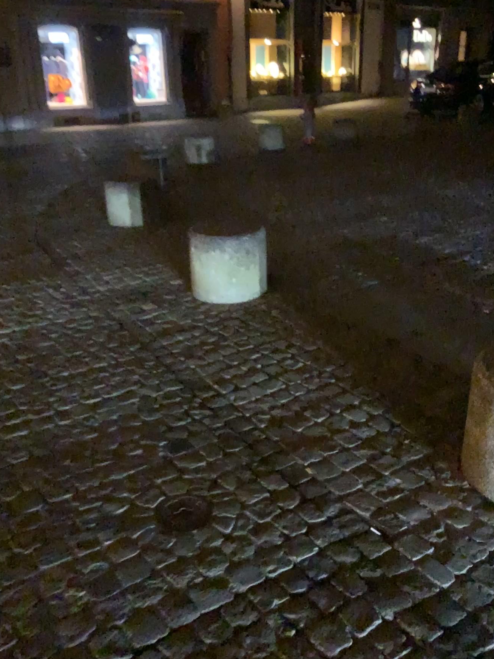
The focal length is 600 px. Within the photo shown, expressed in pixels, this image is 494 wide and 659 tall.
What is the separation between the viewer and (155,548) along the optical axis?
5.93 ft

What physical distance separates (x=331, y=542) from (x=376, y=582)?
0.62ft

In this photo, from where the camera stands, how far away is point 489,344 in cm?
227

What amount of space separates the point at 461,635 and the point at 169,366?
5.89 feet

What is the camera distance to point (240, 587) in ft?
5.47

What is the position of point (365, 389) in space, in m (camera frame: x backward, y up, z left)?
(-2.69, -0.27, -0.53)

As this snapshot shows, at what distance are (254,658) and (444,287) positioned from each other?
112 inches

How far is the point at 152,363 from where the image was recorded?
2.98 meters

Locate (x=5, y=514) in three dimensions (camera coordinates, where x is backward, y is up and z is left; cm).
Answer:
(-195, -60, 78)

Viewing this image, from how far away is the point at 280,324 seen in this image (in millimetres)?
3378

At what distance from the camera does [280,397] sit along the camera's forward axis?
2.64 meters

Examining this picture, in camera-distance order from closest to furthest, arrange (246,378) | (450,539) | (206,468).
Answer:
(450,539) < (206,468) < (246,378)

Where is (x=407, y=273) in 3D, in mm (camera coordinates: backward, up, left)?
(-4051, 380, -1081)

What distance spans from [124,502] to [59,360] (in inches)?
48.1

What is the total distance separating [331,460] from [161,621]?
892mm

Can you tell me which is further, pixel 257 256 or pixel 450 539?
pixel 257 256

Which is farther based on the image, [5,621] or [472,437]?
[472,437]

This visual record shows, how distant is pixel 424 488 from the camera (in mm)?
2048

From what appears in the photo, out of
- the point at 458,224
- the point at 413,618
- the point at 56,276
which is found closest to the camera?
the point at 413,618

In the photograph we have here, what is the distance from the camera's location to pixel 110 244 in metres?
4.93

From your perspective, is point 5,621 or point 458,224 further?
point 458,224

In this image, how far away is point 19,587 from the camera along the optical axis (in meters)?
1.67

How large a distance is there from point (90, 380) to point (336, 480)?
1292 mm
